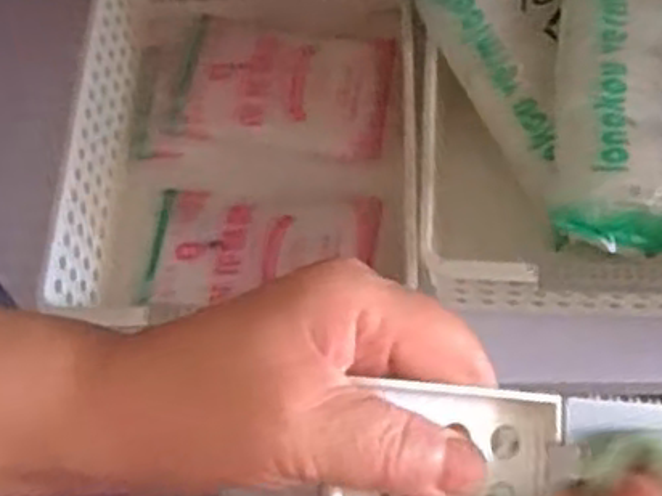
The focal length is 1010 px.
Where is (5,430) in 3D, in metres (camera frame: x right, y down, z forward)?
(-0.086, 0.049, 0.281)

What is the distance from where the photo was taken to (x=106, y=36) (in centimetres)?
67.8

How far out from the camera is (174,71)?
72.1cm

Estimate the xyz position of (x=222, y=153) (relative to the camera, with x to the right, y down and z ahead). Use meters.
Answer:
(-0.073, -0.065, 0.691)

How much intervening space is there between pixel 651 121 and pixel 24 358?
1.277 ft

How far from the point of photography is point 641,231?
0.563 m

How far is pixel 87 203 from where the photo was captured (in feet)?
2.090

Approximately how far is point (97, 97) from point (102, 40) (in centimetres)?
3.9

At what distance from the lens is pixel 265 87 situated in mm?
688

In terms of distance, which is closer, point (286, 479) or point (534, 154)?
point (286, 479)

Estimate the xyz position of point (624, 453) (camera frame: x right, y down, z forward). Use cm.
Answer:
(7.8, 5.4, 26.7)

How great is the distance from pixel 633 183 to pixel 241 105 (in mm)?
275

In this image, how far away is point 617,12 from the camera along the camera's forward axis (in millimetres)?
572

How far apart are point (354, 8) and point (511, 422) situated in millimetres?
511

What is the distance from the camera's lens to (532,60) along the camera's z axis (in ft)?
1.986

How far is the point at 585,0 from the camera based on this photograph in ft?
1.922

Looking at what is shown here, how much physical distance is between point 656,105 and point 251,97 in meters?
0.272

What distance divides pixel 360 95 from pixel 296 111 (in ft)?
0.146

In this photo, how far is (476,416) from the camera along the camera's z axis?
27.9 centimetres
